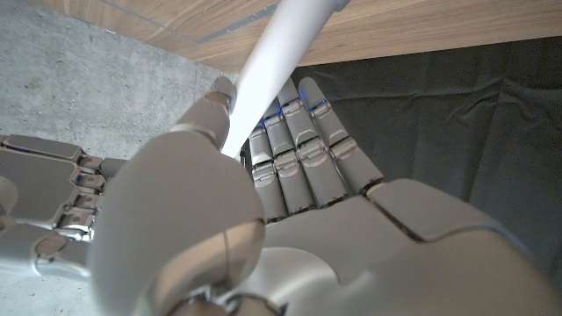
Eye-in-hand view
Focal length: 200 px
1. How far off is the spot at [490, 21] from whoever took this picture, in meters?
0.280 m
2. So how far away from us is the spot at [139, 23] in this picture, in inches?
19.6 in
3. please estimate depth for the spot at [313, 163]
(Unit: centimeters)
10.7 cm
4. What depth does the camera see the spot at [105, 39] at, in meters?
0.591 m
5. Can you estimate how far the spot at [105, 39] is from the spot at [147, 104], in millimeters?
191 mm
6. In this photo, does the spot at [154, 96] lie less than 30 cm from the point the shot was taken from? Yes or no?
no
